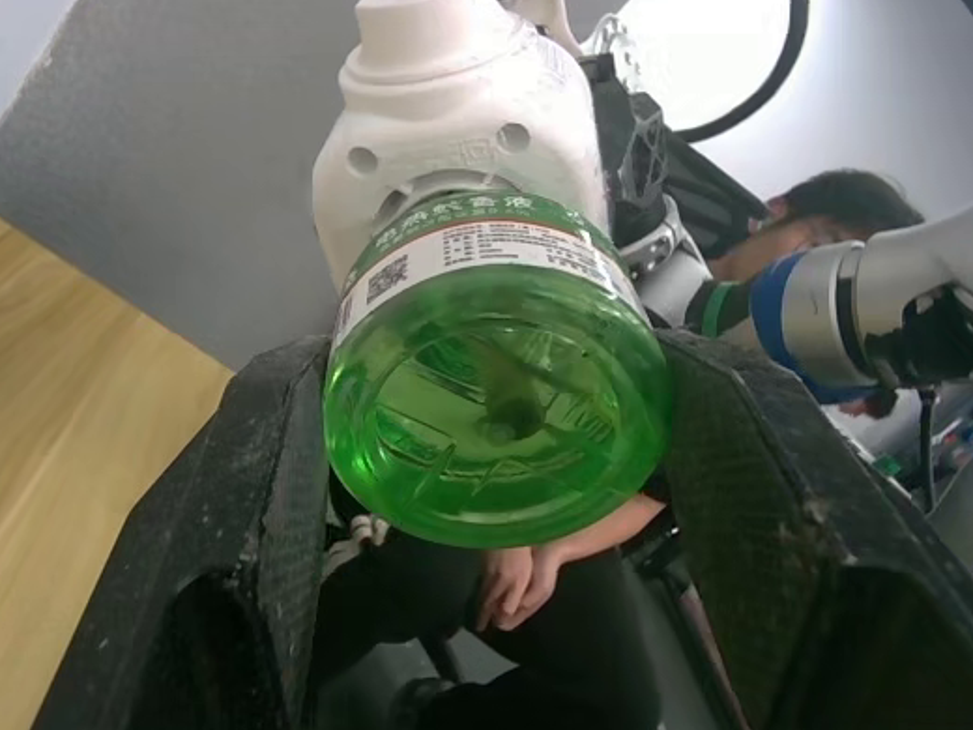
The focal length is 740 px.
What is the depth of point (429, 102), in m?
0.123
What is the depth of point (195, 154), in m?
0.713
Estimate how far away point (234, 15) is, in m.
0.659
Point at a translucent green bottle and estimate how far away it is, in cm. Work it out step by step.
Position in the image: (496, 392)
Opposite edges: (497, 193), (497, 545)
Apparent size = 545 − 193 = 352 px
Physical size ≈ 4.8 cm
Depth = focal length × physical size ÷ apparent size = 740 × 4.8 ÷ 352 = 10.1 cm
